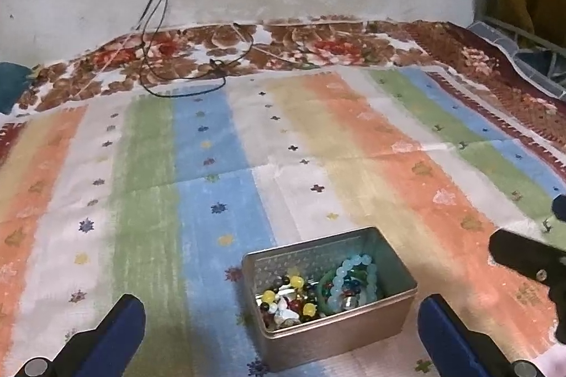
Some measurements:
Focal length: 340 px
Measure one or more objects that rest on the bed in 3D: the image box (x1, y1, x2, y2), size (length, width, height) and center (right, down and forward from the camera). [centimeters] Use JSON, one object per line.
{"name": "rectangular metal box", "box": [242, 227, 417, 371], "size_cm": [15.1, 10.6, 6.3], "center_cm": [4.1, 10.1, 30.3]}

